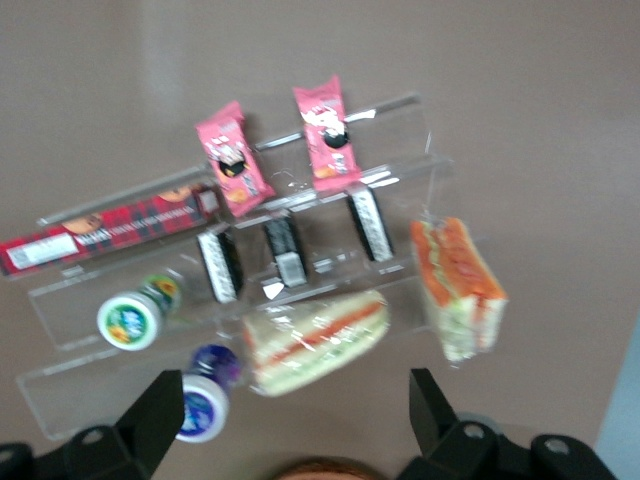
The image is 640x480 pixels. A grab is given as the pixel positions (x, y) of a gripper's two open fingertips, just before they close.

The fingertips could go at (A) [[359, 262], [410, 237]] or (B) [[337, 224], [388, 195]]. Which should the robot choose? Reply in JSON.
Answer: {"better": "B", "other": "blocked"}

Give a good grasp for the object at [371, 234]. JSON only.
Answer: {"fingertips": [[342, 253], [394, 194]]}

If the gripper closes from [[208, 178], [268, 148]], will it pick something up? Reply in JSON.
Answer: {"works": true}

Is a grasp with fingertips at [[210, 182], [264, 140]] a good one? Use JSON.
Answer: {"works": true}

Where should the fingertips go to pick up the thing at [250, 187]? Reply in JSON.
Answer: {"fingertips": [[212, 170], [263, 150]]}

